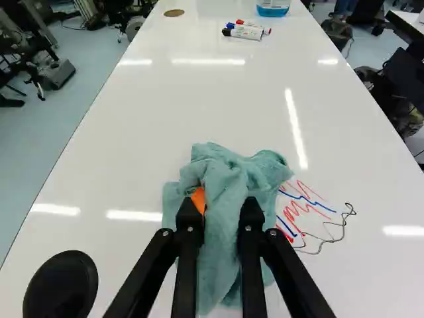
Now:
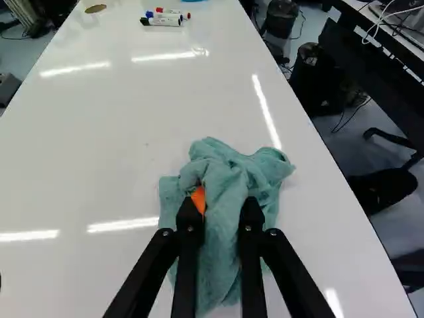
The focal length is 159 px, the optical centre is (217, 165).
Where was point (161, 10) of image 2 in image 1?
[242, 23]
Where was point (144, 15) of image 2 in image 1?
[226, 26]
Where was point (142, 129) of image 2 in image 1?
[235, 142]
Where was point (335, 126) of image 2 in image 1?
hidden
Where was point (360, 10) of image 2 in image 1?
out of view
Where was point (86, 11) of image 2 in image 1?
[165, 14]
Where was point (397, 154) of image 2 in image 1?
out of view
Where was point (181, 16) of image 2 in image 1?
[263, 31]
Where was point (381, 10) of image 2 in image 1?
out of view
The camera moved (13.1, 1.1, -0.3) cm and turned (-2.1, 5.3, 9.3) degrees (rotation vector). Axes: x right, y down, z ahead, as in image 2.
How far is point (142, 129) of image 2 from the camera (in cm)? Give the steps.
Match in image 1: (235, 142)
Lens distortion: small
Without the rotation = (235, 142) rotated by (2.1, -5.3, -9.3) degrees = (216, 135)
Shift in x = 216 − 142 = 74 px
Pixels from centre = 216 − 217 = -1 px
Depth = (focal length × move right − pixels from centre × move ahead) / shift = (159 × 13.1 − (-1) × (-0.3)) / 74 = (2082.9 − 0.3) / 74 = 2082.6 / 74 = 28.1 cm
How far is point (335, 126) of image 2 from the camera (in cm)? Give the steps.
Match in image 1: hidden, so can't triangulate
Estimated depth ≈ 126.9 cm
